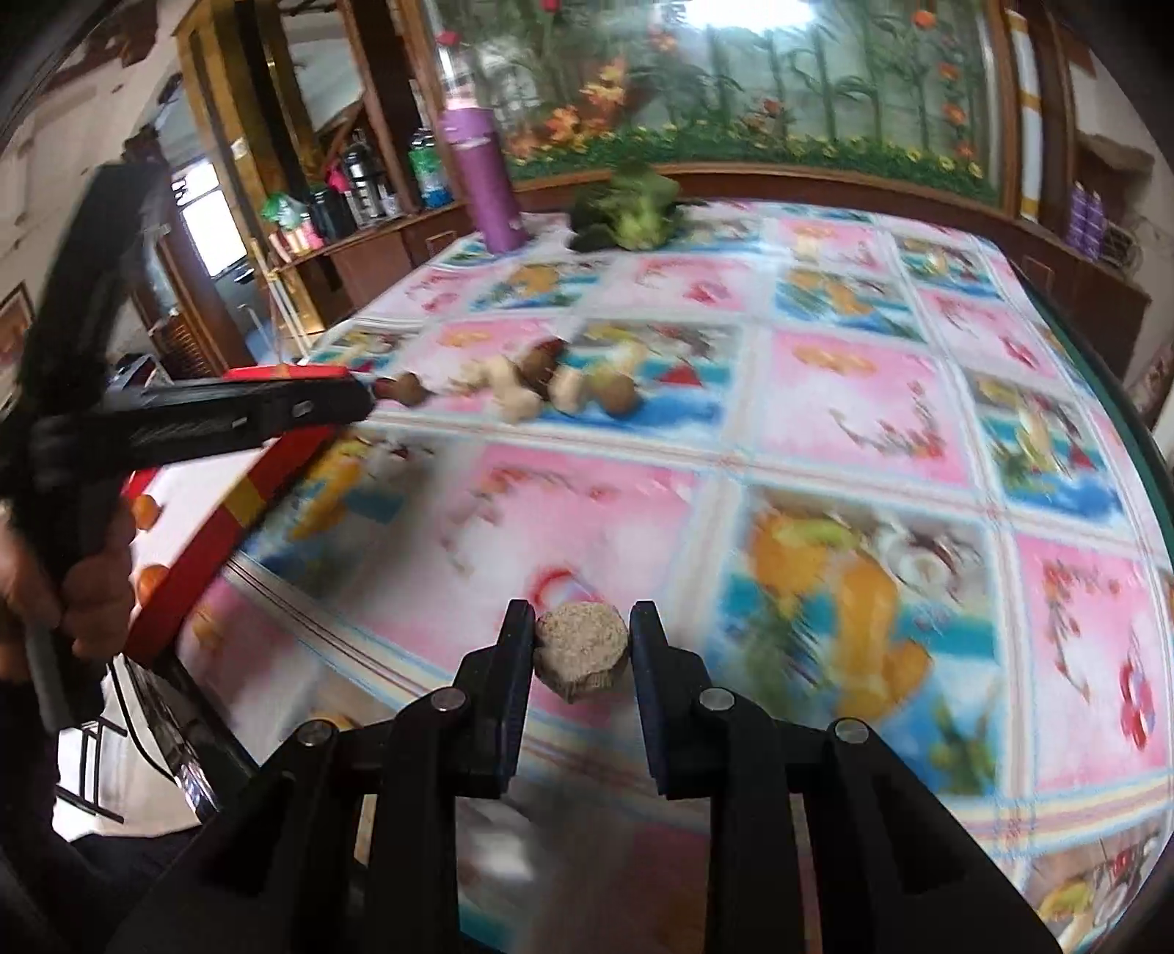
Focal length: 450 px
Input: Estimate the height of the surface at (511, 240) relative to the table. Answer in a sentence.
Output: It's 0.6 inches up.
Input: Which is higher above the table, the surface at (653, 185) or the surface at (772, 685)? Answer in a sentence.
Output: The surface at (653, 185) is higher.
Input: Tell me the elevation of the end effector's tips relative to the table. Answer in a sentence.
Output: I'd estimate 1.3 inches.
